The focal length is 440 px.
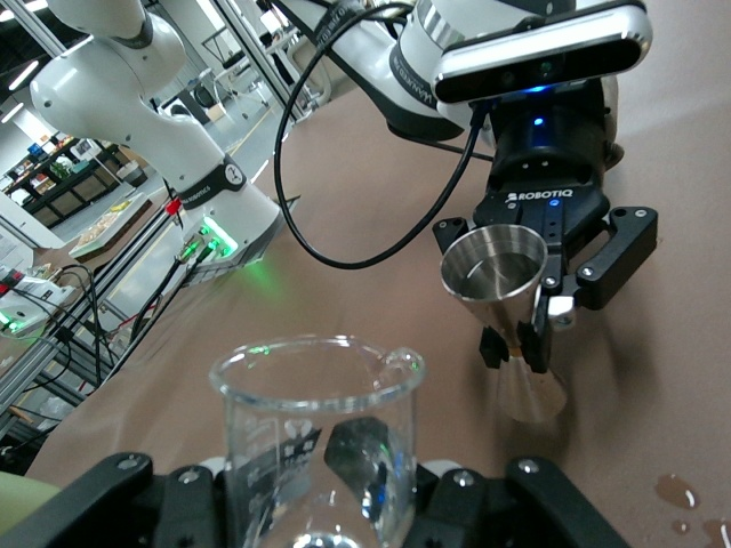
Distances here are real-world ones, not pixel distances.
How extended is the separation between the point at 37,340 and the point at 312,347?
4.564ft

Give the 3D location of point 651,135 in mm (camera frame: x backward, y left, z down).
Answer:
(-467, -301, -150)

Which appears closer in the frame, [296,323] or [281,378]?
[281,378]

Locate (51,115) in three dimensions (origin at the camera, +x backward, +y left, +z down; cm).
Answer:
(-55.9, 40.4, -20.5)

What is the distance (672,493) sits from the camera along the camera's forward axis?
242mm

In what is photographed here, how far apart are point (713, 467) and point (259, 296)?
561 millimetres

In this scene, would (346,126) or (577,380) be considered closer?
(577,380)

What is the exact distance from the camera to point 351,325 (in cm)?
50.2

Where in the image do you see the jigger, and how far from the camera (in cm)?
(497, 274), 23.7 cm

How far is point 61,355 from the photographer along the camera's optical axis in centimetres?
127.3

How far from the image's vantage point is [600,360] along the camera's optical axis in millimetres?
319

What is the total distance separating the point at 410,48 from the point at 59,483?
2.203 feet

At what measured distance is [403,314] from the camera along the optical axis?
1.538 ft

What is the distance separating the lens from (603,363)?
0.32 metres

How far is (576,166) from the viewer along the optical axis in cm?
26.6

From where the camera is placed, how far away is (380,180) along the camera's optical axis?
744 mm

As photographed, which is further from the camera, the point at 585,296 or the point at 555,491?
the point at 585,296

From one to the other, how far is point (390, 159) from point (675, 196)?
19.19 inches

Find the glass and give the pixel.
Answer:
[314,434]
